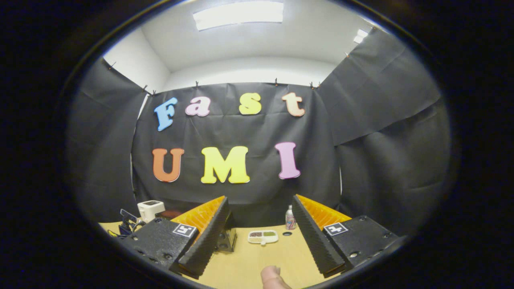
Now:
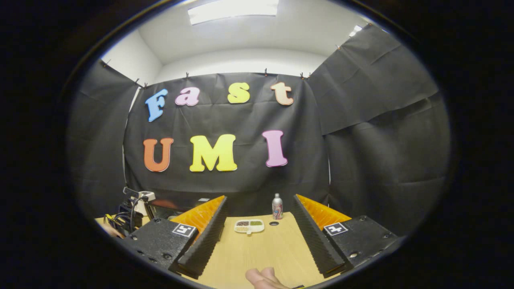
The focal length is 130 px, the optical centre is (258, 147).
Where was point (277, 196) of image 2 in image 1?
[290, 207]
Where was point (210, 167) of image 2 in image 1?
[222, 179]
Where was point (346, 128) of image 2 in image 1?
[358, 138]
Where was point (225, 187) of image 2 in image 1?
[237, 199]
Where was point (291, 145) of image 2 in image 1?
[304, 156]
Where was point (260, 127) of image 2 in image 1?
[272, 139]
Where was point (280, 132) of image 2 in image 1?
[293, 144]
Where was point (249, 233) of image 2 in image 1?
[263, 243]
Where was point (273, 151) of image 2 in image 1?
[286, 163]
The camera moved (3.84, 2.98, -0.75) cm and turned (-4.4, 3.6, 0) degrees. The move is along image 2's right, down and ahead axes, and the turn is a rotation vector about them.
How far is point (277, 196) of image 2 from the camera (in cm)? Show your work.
In image 1: (290, 207)
Lens distortion: too large to triangulate
Estimated depth ≈ 81.9 cm
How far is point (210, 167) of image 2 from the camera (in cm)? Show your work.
In image 1: (222, 179)
Lens distortion: too large to triangulate
Estimated depth ≈ 96.4 cm
